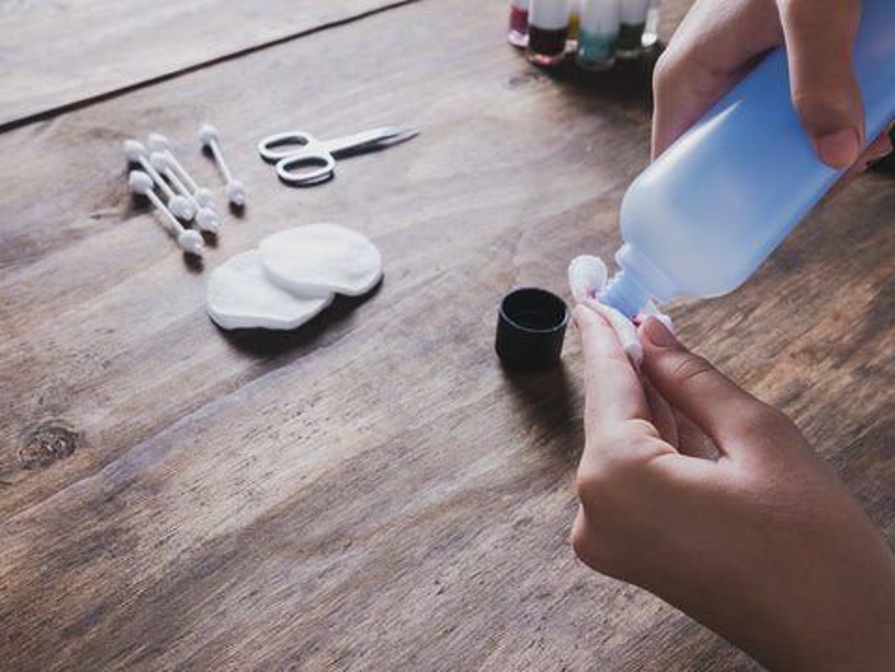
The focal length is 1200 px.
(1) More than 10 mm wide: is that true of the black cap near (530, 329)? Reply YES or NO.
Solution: YES
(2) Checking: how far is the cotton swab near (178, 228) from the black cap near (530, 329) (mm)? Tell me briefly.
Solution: My estimate is 195 mm.
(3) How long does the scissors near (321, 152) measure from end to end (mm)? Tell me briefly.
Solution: 88 mm.
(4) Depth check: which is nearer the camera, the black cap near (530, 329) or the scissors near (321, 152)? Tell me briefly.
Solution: It looks like the black cap is nearer.
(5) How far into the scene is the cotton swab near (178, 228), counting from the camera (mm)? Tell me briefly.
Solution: Close to 605 mm.
